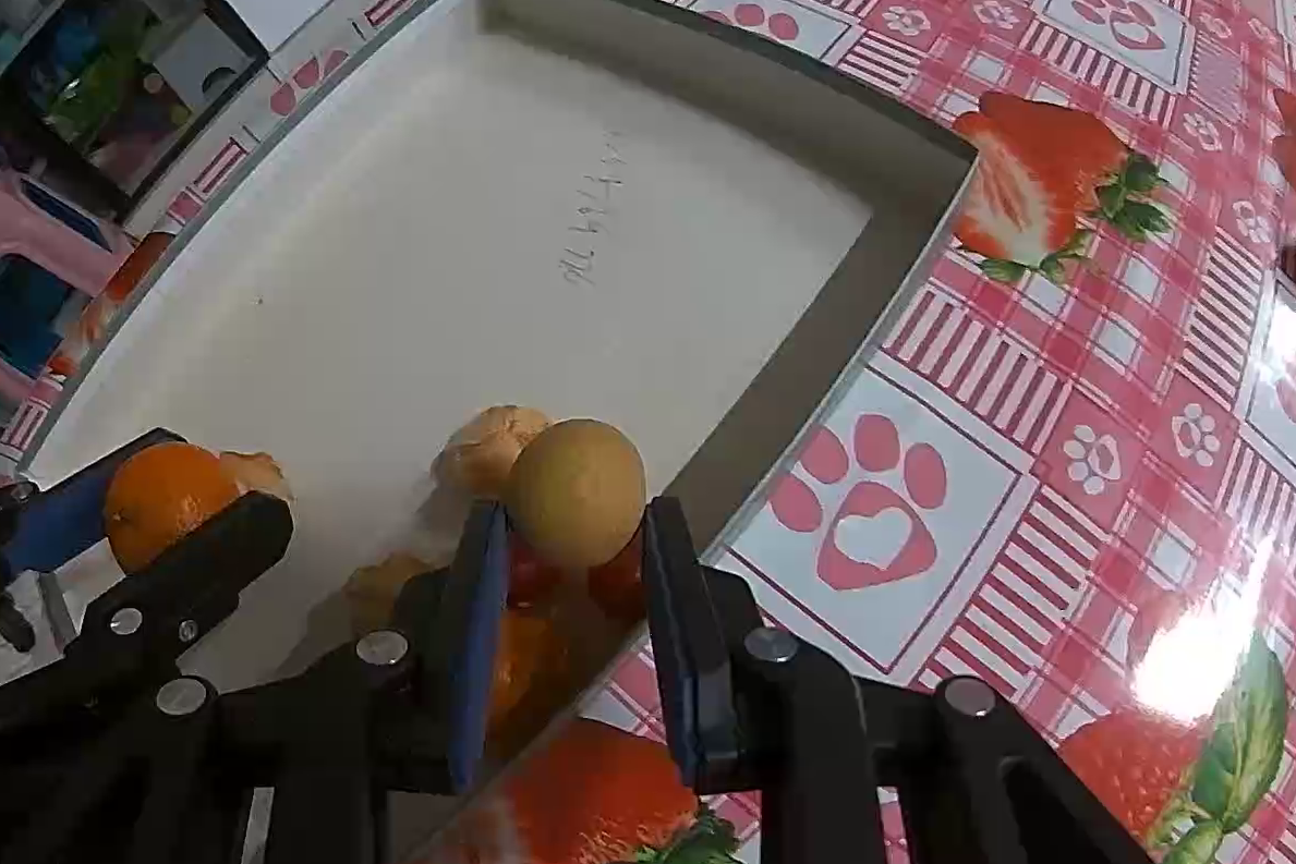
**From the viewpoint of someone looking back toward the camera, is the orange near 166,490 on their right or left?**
right

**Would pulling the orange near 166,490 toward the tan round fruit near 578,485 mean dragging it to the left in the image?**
no

